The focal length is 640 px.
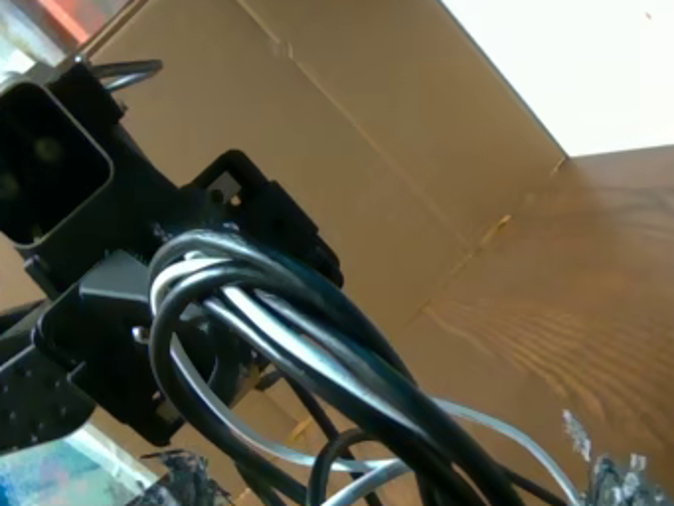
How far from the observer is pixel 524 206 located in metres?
0.990

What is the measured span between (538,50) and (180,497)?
89.5 centimetres

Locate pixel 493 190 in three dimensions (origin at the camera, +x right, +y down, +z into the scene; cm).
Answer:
(24.7, -9.8, 100.3)

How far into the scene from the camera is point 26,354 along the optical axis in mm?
290

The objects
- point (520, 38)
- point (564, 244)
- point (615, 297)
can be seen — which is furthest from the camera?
point (520, 38)

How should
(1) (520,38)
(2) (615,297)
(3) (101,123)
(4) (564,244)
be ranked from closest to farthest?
(3) (101,123) < (2) (615,297) < (4) (564,244) < (1) (520,38)

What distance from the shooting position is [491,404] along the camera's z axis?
637 millimetres

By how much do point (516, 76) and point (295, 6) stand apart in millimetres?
343

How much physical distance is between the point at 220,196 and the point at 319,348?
0.156 m

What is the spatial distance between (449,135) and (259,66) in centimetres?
29.9

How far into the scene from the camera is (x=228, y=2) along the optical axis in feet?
3.058

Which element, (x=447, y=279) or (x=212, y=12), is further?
(x=447, y=279)

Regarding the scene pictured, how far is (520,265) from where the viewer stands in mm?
841

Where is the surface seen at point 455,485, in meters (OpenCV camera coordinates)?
(0.018, 0.035, 0.095)

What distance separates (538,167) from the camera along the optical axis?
101.3 cm

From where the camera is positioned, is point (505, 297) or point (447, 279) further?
point (447, 279)

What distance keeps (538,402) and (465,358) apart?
0.593ft

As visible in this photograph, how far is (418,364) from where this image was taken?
0.850 meters

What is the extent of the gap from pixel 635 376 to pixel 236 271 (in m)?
0.483

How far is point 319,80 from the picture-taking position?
3.131 ft

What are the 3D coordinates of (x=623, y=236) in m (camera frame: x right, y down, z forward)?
(0.320, -0.019, 0.695)

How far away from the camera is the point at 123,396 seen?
0.228 metres

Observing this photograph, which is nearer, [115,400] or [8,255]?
[115,400]
